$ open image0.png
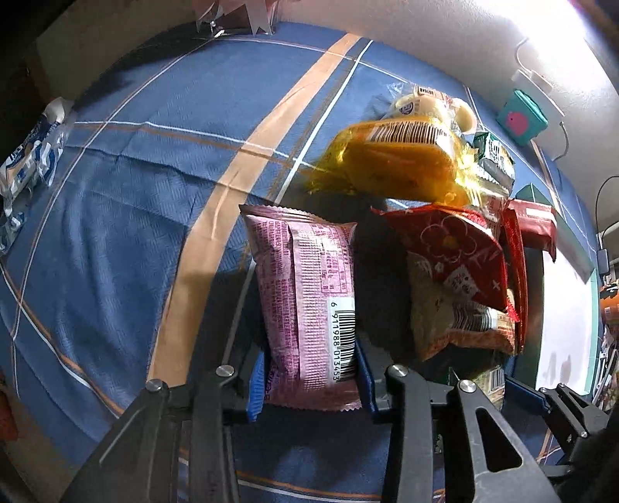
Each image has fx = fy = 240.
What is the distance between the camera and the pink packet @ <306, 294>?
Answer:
About 3.7 in.
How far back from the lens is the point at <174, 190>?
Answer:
Estimated at 5.6 in.
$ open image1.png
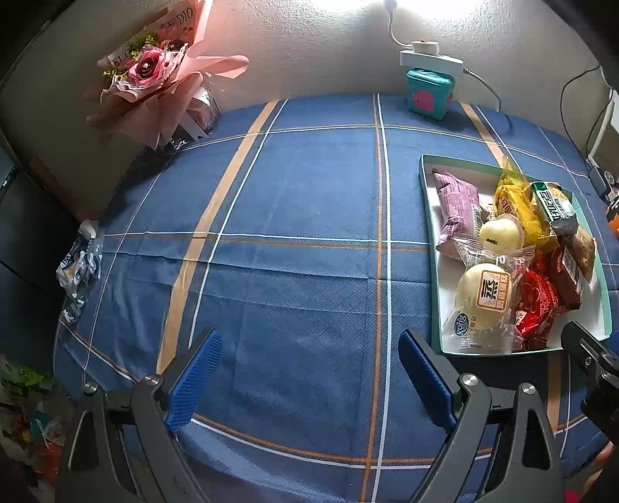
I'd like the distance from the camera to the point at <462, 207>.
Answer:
Roughly 7.6 in from the viewpoint.
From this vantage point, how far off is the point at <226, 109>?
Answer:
It's 18.8 in away.
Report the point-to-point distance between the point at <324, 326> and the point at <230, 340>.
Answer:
That's roughly 3.7 in.
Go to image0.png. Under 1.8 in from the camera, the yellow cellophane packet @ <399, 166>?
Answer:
No
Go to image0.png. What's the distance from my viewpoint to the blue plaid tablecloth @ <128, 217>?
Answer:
The blue plaid tablecloth @ <128, 217> sits about 5.2 in away.
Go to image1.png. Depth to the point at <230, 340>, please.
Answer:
Maybe 8.6 in.
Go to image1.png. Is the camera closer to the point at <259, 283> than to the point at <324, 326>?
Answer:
No
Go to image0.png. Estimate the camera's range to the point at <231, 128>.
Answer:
Maybe 6.5 in.
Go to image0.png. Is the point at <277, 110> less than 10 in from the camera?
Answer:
Yes
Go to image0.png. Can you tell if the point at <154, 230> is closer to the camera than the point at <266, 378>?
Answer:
No
